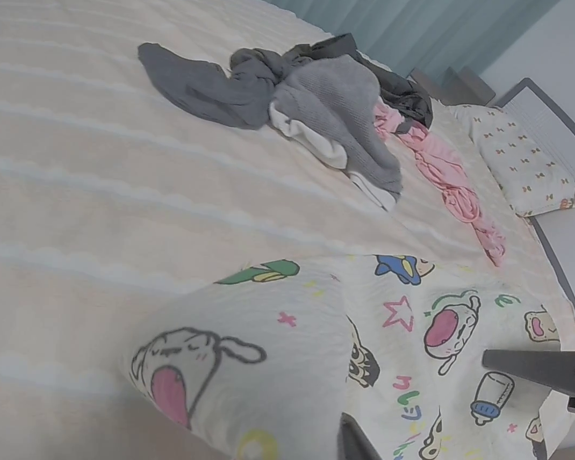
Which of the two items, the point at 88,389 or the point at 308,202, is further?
the point at 308,202

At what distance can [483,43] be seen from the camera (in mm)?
1295

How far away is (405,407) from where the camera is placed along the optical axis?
112 mm

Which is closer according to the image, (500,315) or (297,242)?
(500,315)

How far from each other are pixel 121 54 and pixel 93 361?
1.313 feet

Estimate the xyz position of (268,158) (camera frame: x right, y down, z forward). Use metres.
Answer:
(-0.024, -0.087, 0.340)

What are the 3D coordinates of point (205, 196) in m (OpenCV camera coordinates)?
(-0.078, -0.032, 0.263)

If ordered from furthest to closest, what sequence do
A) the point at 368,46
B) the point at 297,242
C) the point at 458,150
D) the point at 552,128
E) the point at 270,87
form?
the point at 368,46, the point at 552,128, the point at 458,150, the point at 270,87, the point at 297,242

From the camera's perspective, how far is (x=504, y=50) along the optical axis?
1276 millimetres

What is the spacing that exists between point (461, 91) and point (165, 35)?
1693 millimetres

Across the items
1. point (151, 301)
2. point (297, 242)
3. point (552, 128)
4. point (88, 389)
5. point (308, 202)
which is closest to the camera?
point (88, 389)

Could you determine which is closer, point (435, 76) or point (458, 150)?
point (458, 150)

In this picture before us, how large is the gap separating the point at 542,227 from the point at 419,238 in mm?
1095

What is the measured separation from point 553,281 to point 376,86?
0.956 m

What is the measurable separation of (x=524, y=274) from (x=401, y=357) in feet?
2.359

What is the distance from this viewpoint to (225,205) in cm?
26.9

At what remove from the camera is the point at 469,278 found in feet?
0.623

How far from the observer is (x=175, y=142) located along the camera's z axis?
28.8cm

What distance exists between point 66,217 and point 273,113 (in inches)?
10.64

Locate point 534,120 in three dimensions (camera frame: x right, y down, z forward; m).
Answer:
(1.217, -0.607, 1.060)

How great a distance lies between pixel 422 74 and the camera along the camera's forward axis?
5.061 feet

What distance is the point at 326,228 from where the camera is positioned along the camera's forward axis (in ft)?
1.033

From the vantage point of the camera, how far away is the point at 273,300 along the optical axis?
10.4cm
